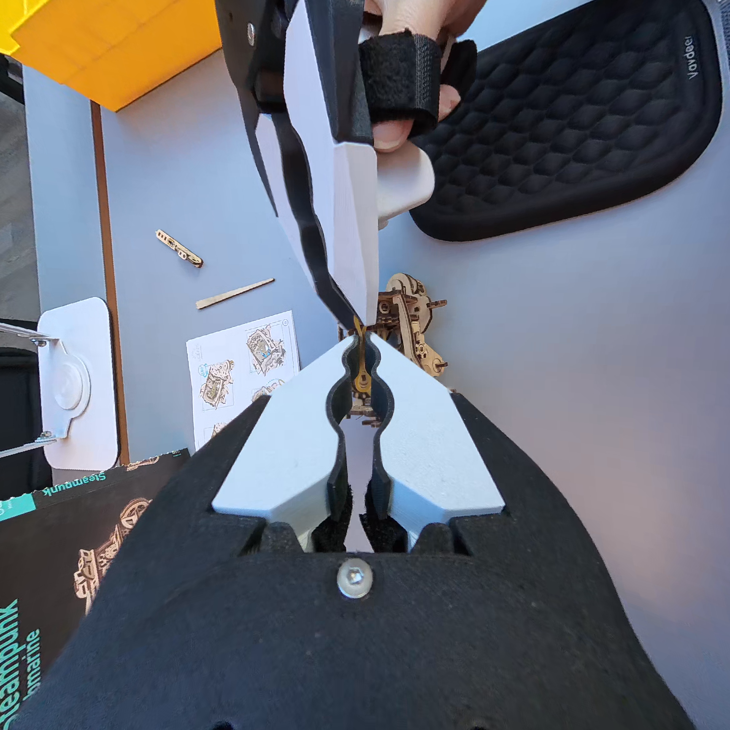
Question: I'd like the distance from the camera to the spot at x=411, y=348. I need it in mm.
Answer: 184

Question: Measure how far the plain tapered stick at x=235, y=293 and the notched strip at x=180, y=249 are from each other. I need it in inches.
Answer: 3.5

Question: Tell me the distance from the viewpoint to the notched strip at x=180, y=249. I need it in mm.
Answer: 336

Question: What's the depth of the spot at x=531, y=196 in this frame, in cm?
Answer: 20.2

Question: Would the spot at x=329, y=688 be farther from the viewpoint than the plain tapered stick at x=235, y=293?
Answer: No

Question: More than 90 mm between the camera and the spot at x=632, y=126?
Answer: Yes

